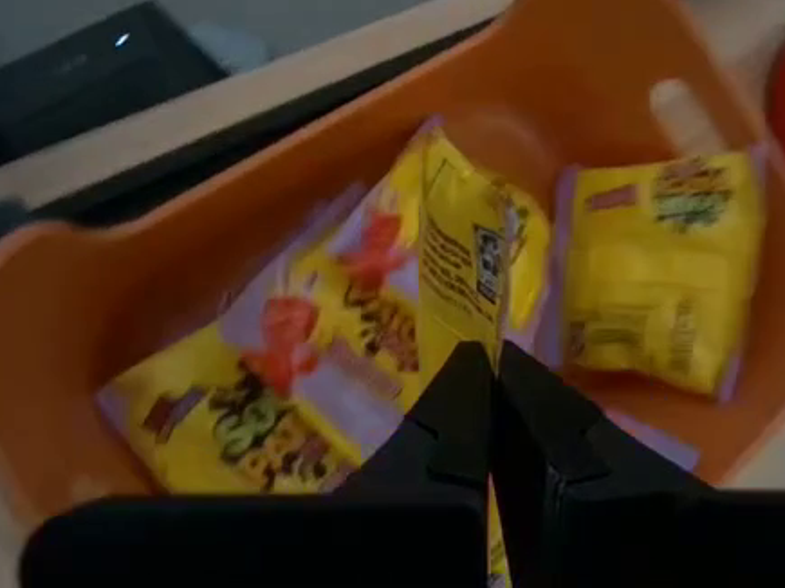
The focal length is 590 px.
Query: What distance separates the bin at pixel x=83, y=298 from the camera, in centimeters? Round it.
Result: It's about 14cm away.
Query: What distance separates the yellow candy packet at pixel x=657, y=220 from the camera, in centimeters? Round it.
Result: It's about 19cm away.
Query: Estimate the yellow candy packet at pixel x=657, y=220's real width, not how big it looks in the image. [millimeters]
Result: Approximately 63mm.
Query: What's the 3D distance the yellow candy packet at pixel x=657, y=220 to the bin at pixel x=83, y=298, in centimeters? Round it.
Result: It's about 17cm.
